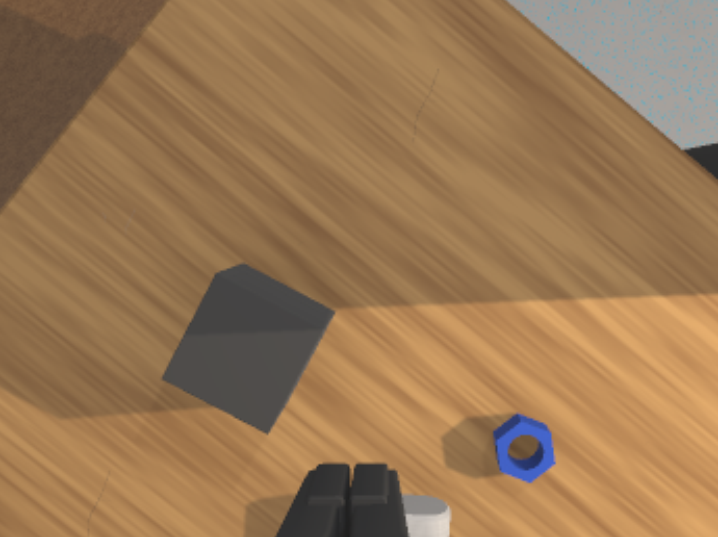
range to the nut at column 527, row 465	251 mm
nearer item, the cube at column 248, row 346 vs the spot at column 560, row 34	the cube at column 248, row 346
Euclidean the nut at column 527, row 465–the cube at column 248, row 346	108 mm
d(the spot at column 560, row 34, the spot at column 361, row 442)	869 mm
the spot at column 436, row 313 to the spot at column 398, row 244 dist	28 mm
